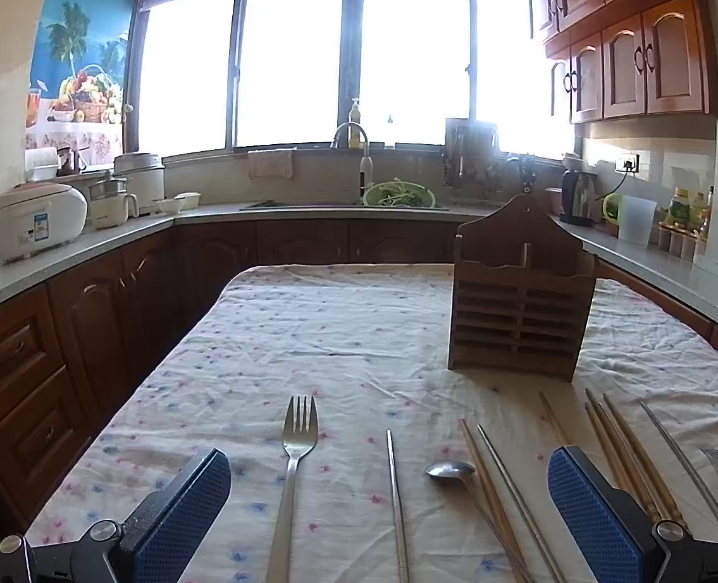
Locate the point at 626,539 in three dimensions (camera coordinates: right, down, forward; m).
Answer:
(0.055, 0.049, 0.054)

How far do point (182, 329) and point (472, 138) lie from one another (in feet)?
4.998

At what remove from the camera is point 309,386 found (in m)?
0.365

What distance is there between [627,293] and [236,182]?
1.817 m

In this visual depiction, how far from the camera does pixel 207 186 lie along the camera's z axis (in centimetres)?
193.5

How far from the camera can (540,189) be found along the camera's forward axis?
1722mm

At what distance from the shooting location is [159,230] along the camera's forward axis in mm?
1332

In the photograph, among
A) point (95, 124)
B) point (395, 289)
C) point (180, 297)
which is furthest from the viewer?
point (95, 124)

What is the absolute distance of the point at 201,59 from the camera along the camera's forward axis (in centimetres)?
189.3

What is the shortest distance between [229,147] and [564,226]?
176.2 cm

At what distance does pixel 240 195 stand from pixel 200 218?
1.821 ft

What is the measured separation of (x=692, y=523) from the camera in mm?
163

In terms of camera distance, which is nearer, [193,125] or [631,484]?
[631,484]

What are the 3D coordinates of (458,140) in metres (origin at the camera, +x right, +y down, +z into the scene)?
(0.440, -0.701, 1.652)

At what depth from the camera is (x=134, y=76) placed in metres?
1.864

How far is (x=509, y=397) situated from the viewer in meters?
0.345

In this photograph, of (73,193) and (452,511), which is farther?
(73,193)

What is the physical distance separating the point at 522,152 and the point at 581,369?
6.236 ft

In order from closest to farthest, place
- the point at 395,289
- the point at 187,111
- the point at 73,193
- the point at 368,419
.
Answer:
the point at 368,419 → the point at 395,289 → the point at 73,193 → the point at 187,111

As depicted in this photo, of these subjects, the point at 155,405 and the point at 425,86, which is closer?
the point at 155,405

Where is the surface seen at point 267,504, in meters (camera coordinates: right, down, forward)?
(-0.062, 0.136, 0.223)

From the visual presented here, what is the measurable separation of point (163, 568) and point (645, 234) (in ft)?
4.454

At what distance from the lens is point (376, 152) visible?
1847 millimetres
